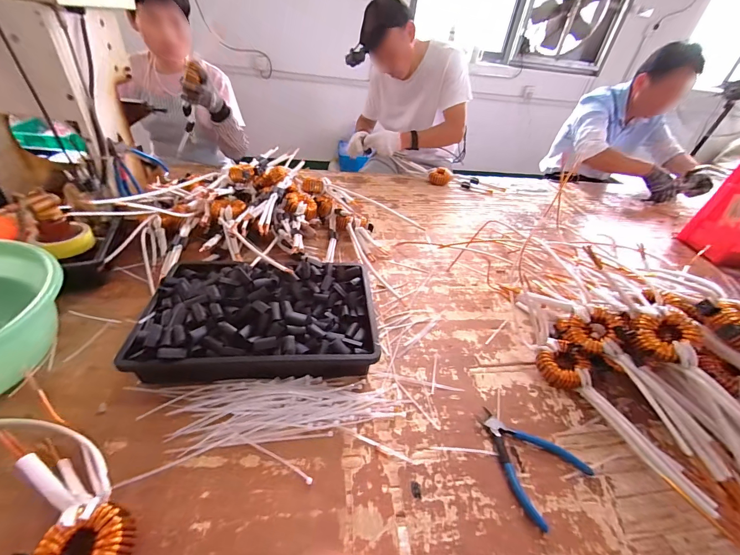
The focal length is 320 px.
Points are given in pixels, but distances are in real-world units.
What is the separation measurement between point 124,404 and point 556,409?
2.112ft

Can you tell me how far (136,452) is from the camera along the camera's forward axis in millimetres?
402

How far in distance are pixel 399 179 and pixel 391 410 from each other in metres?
0.91

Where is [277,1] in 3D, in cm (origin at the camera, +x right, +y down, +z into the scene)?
(-58.7, -175.8, 205.0)

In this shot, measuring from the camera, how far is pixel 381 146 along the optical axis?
3.783 ft

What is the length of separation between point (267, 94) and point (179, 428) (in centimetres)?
251.6

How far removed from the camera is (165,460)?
0.40 m

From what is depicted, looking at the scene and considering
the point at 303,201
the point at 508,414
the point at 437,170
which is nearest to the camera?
the point at 508,414

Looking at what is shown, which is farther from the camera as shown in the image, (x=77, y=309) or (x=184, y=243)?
(x=184, y=243)

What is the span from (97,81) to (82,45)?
60 mm

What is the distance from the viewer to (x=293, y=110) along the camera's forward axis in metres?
2.48

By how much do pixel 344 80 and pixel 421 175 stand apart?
1.67 meters

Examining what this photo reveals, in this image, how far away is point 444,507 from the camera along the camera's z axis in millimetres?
389

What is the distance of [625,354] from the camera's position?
486mm

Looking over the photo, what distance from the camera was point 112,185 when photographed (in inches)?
28.91

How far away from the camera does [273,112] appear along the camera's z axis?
2437 mm

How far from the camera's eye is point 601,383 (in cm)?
55.6

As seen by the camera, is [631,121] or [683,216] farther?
[631,121]

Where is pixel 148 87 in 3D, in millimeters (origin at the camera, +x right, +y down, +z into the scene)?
(-736, -631, 1068)

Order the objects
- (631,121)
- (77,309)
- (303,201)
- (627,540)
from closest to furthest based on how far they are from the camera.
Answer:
(627,540) → (77,309) → (303,201) → (631,121)

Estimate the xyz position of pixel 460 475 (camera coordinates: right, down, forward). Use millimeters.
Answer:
(118, 258, 420)

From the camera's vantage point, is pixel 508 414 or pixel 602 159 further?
pixel 602 159

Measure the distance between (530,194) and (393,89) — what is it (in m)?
0.65
